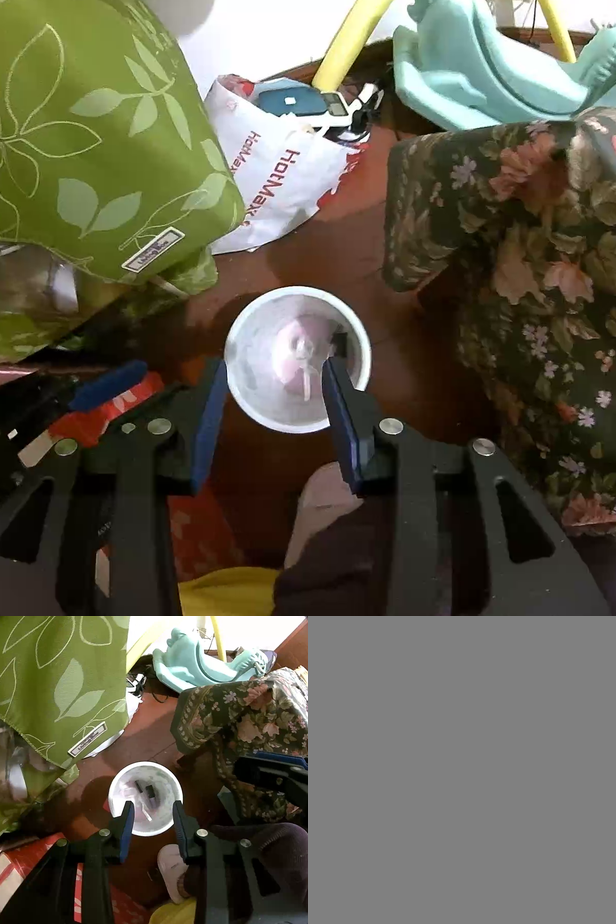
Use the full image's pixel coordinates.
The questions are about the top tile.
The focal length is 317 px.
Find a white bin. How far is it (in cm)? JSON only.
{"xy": [298, 358], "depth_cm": 54.7}
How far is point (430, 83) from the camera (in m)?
0.455
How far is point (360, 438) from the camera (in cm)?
7.9
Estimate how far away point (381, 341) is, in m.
0.544
